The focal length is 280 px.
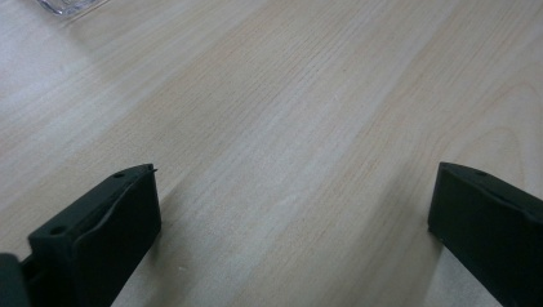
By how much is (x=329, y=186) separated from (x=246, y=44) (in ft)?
0.277

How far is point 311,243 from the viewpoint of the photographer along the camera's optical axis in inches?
3.90

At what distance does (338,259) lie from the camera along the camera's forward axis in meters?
0.097

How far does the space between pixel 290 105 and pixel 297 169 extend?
0.032m

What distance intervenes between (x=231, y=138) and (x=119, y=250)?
0.205 feet

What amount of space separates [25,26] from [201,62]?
0.326 feet

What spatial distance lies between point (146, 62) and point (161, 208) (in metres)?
0.076

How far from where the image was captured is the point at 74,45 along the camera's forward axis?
0.142m

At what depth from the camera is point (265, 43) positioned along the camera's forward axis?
144 mm

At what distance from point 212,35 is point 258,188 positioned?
0.088 metres

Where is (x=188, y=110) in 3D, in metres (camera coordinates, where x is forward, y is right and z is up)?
(0.124, -0.037, 0.019)

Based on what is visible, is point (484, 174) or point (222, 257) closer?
point (484, 174)

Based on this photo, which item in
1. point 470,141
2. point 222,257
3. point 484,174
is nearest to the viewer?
point 484,174

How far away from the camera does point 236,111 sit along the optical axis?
0.124m

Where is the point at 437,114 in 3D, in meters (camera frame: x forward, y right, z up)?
(0.125, 0.075, 0.018)

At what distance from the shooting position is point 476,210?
7.0 cm

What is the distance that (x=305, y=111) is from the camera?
125mm

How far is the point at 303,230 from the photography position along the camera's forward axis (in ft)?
0.332

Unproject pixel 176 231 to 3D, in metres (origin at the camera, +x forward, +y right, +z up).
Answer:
(0.101, -0.034, -0.028)

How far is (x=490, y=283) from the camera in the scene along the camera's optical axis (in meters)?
0.068

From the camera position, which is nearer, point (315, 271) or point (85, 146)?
point (315, 271)

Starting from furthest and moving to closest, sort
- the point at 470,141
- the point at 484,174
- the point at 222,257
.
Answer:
1. the point at 470,141
2. the point at 222,257
3. the point at 484,174
